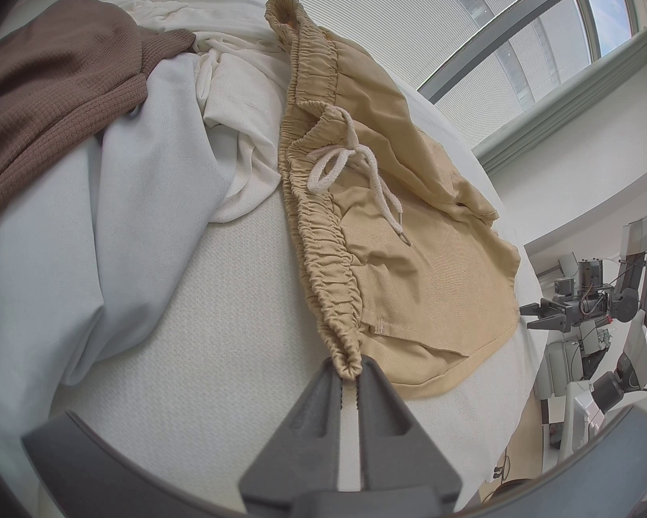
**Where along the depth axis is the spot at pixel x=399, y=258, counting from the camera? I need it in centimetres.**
13.2 centimetres

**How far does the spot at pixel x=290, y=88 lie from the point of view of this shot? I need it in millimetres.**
117 millimetres

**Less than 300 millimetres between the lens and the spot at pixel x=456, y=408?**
Yes

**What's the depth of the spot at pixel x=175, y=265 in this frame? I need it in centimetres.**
7.6 centimetres

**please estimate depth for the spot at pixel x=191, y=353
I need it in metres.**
0.074 metres

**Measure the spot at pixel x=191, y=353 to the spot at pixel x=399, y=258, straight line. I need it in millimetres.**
128 millimetres

